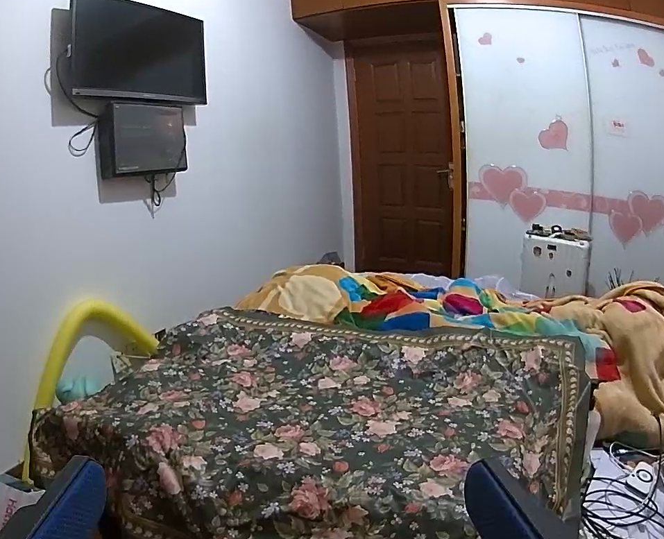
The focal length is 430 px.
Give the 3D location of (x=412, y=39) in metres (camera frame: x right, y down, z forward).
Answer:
(0.649, -1.776, 2.911)

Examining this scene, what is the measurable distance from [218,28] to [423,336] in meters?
1.862

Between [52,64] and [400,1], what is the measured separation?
6.654ft

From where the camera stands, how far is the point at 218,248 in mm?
2046

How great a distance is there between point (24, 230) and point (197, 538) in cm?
111.3

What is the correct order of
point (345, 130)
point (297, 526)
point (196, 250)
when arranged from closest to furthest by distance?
point (297, 526) → point (196, 250) → point (345, 130)

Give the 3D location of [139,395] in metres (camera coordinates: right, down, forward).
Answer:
(-0.379, 0.241, 0.753)

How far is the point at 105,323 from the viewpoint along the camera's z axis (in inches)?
55.29

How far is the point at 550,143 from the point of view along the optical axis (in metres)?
2.173

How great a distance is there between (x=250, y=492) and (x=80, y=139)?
132.4 centimetres

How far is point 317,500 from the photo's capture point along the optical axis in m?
0.523

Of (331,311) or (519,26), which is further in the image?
(519,26)

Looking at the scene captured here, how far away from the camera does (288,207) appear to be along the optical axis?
8.684 ft

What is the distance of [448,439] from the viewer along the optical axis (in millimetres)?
640

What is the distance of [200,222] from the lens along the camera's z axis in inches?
75.25

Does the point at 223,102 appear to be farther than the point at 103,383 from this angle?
Yes

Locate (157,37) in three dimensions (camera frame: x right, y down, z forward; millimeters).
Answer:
(-655, -971, 1441)

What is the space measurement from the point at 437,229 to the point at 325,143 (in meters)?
1.041

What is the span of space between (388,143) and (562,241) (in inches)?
64.83

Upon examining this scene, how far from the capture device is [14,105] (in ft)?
3.333

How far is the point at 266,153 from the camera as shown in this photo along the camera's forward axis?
2.395m

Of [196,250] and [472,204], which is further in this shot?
[472,204]

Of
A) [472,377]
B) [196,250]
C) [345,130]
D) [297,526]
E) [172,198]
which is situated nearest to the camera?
[297,526]
